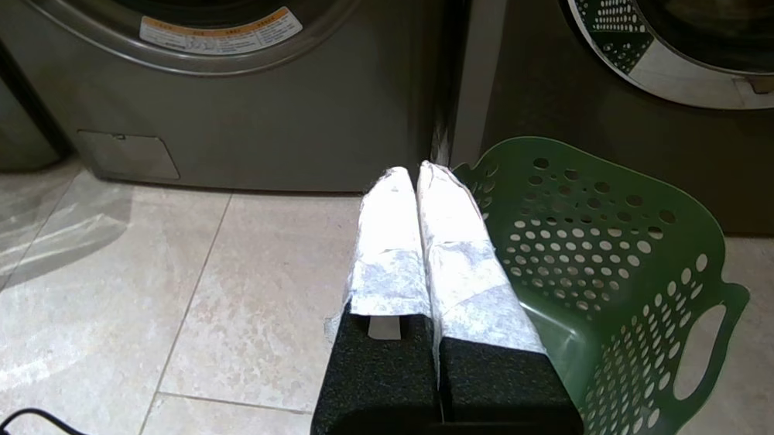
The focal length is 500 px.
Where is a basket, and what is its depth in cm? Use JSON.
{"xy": [611, 255], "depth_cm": 67.4}
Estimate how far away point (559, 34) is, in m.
0.622
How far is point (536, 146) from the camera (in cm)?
61.6
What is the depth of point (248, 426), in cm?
71.1
